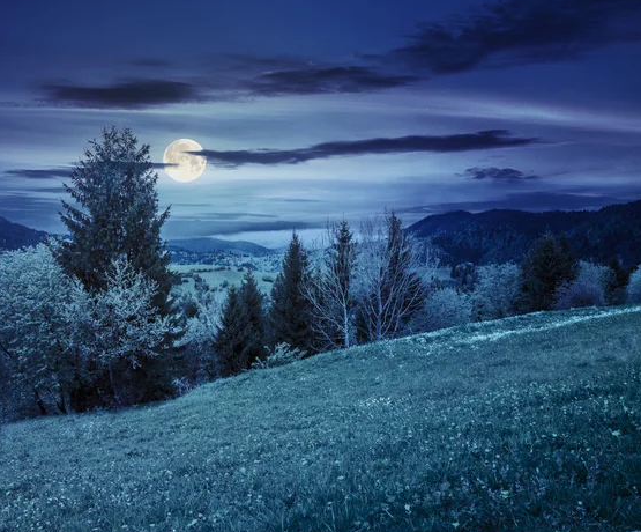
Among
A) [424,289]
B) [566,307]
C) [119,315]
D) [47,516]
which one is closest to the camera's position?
[47,516]

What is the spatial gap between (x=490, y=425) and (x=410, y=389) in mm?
9730

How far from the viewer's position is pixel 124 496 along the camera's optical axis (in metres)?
8.98

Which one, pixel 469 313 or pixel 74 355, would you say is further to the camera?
pixel 469 313

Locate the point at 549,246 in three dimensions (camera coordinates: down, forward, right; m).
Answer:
(-3.19, 73.49, 38.56)

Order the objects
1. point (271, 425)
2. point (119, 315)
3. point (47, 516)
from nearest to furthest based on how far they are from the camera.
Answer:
1. point (47, 516)
2. point (271, 425)
3. point (119, 315)

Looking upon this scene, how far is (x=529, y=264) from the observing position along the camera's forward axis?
7700 centimetres

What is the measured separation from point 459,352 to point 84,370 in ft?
92.5

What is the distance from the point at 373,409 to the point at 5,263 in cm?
3627

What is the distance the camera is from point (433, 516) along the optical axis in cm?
504

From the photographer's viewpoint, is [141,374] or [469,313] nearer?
[141,374]

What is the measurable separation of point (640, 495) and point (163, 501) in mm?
7337

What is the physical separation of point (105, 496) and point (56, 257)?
111 ft

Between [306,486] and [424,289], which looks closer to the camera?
[306,486]

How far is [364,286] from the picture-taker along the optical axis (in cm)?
4811

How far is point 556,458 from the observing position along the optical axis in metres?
5.91

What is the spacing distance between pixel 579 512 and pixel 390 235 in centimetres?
4664

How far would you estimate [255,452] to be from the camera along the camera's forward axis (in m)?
11.6

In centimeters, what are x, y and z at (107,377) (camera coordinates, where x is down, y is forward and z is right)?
(929, 3697, -1769)

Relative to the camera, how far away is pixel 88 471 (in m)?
13.2

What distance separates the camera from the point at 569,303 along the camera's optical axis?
69259 mm

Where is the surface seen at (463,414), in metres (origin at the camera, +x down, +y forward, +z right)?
(3.68, 10.91, 3.56)

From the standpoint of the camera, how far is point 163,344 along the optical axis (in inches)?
1480
